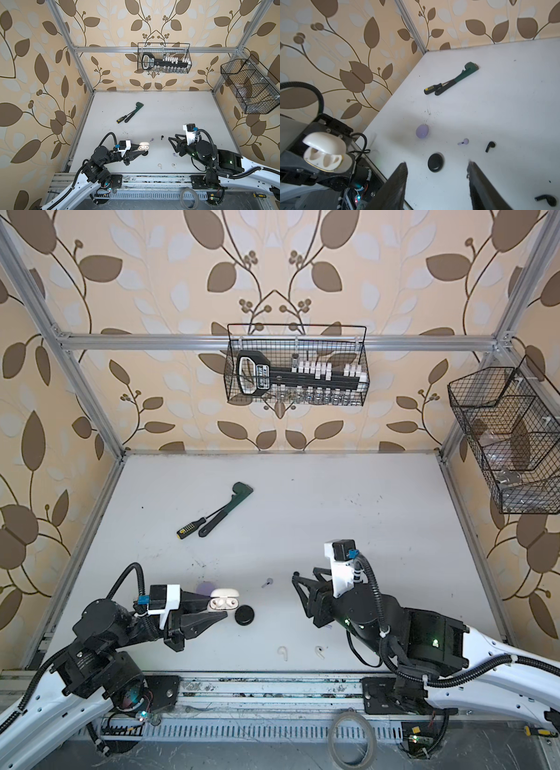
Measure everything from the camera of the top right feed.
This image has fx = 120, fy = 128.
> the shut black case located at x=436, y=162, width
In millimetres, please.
About 47 mm.
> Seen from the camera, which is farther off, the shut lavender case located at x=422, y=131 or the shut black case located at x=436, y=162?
The shut lavender case.
